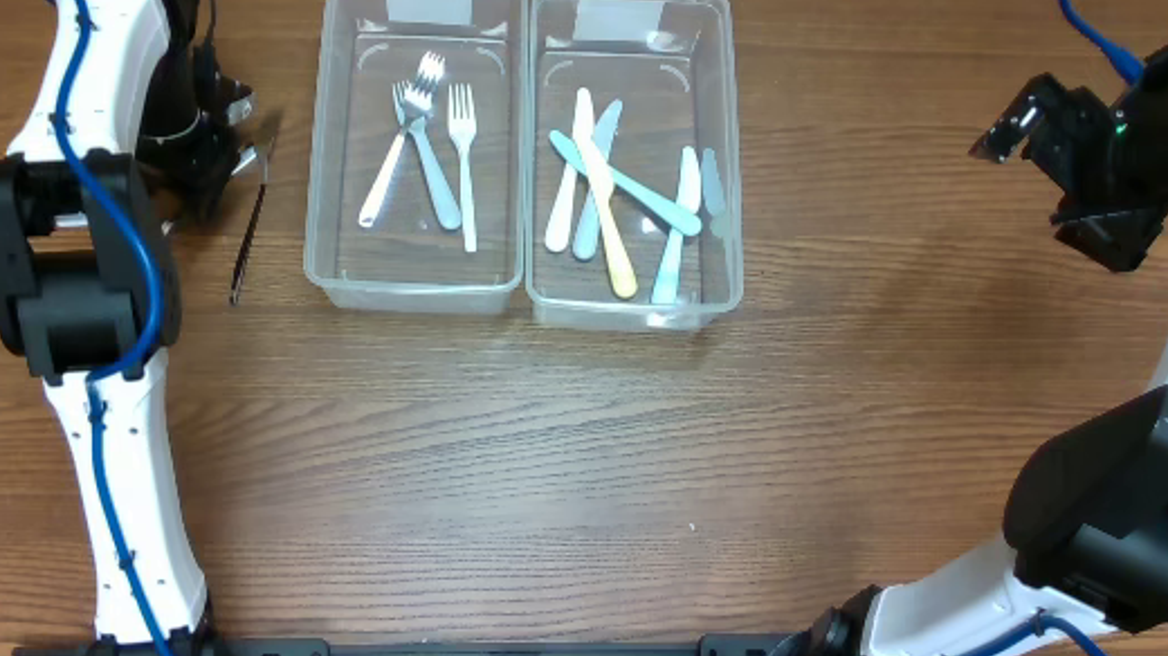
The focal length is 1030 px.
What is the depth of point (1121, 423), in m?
0.463
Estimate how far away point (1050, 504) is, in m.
0.493
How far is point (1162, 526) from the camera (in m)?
0.478
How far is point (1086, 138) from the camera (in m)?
0.690
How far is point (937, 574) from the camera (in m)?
0.640
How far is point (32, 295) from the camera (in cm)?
58.2
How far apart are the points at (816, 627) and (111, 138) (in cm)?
58.5
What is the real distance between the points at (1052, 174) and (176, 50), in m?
0.628
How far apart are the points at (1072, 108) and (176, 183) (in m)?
0.671
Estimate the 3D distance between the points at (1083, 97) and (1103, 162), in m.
0.061
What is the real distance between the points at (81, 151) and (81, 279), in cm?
7.4
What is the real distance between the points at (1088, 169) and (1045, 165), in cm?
2.6
